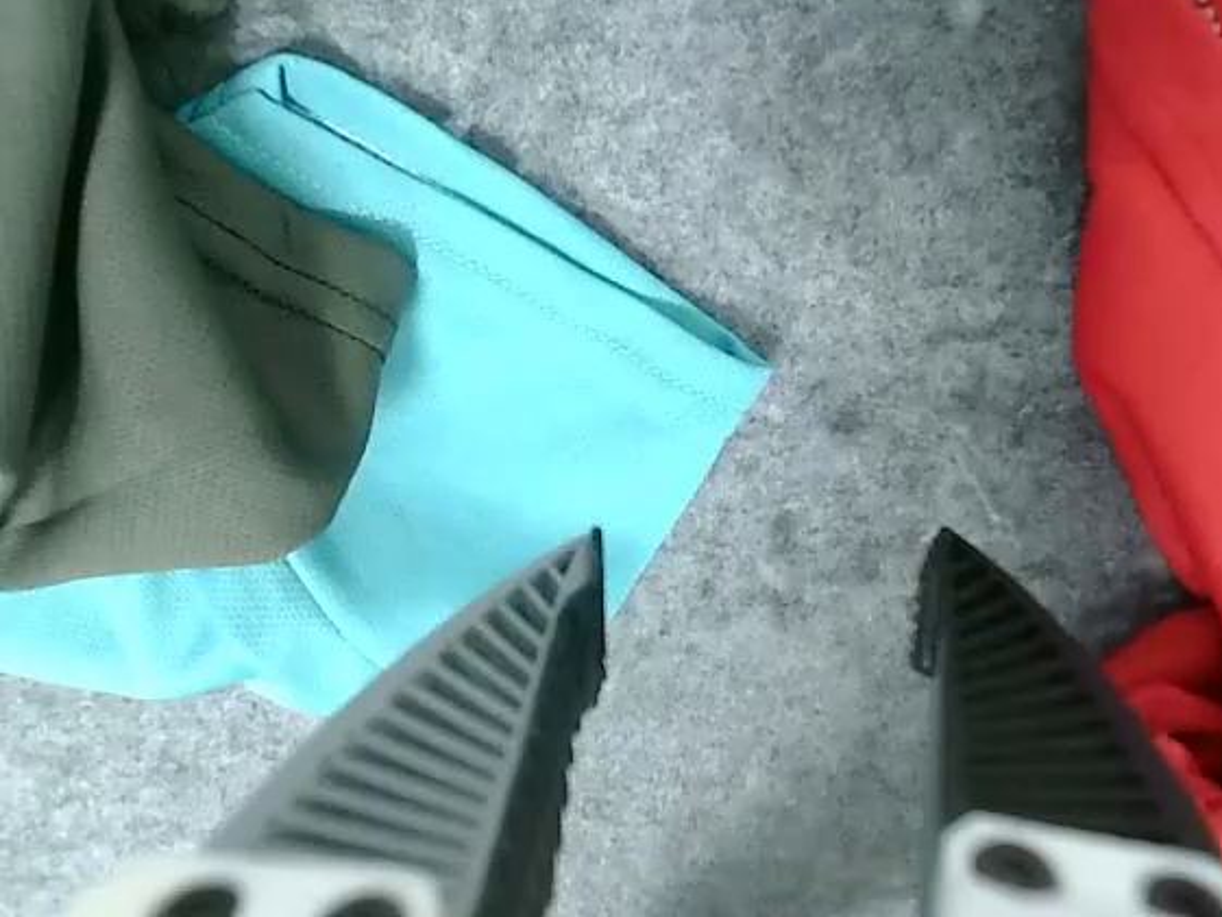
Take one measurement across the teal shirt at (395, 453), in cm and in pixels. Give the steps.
Physical size ≈ 11.7 cm
Edge pixels: (299, 711), (503, 168)
Size in pixels = √((503 - 299)² + (711 - 168)²) = 580 px
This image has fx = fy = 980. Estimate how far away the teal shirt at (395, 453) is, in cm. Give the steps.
Depth = focal length · physical size / size in pixels = 980 · 11.7 / 580 = 19.8 cm
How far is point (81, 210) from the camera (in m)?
0.147
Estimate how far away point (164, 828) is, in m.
0.242
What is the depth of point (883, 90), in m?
0.182
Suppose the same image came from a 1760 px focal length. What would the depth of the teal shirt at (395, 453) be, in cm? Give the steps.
Depth = focal length · physical size / size in pixels = 1760 · 11.7 / 580 = 35.5 cm
